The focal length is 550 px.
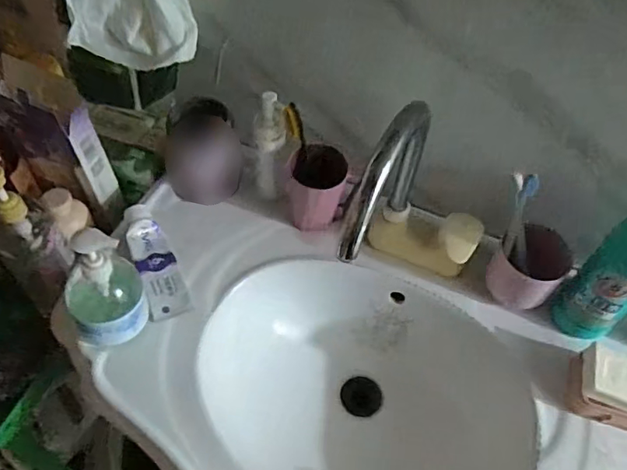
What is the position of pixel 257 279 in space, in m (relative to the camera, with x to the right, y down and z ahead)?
(-0.075, 0.060, 0.732)

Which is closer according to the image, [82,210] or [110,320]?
[110,320]

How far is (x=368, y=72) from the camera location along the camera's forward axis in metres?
0.68

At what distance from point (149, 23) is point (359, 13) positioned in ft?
0.81

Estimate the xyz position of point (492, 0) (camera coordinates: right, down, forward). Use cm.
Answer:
(19.0, -24.8, 58.1)

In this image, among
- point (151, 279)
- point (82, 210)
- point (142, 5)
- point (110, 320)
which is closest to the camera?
point (142, 5)

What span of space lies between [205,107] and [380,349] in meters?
0.41

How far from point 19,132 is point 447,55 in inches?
22.54

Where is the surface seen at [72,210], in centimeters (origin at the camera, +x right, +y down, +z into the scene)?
(-34.0, -3.5, 77.5)

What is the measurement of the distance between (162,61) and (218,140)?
6.48 inches

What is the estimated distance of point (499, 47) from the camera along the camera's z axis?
0.60 meters

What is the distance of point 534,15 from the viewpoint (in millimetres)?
562

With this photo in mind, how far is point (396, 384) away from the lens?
774 mm

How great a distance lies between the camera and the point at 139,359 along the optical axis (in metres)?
0.65

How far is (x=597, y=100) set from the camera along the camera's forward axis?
1.848 ft

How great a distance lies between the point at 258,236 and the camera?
0.76 m

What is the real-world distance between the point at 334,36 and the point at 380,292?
0.35 metres

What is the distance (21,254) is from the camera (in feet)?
2.17

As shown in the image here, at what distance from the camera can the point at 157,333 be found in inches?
26.44

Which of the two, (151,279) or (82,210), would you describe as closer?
(151,279)

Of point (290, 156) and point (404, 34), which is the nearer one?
point (404, 34)

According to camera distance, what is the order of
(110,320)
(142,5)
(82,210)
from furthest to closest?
(82,210) → (110,320) → (142,5)

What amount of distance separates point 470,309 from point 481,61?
315 mm
